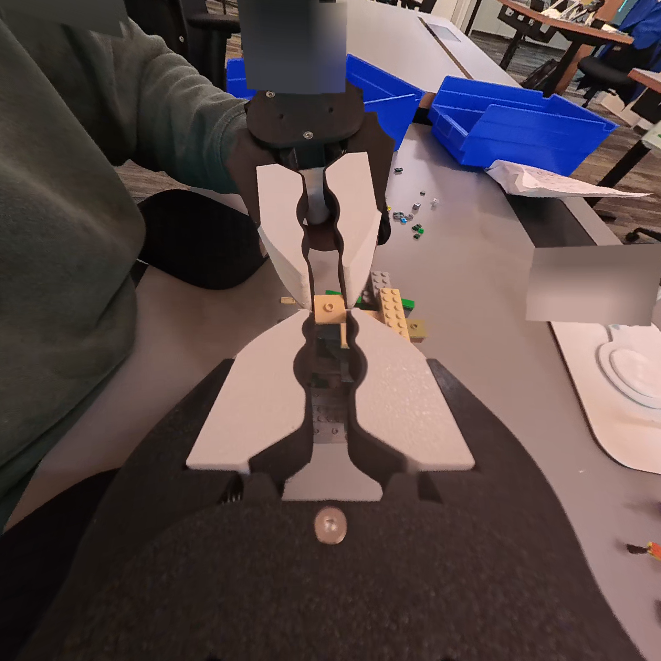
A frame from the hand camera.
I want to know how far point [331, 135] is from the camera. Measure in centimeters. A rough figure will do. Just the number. 16
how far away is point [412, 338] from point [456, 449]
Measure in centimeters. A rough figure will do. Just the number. 15
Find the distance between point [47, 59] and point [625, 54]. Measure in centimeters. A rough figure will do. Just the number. 454
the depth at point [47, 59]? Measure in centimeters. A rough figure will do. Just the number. 24
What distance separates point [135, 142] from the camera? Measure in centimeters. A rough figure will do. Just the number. 31
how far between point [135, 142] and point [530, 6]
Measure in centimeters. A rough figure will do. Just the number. 384
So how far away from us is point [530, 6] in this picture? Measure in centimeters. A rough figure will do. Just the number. 239
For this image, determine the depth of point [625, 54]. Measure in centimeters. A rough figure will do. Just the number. 263
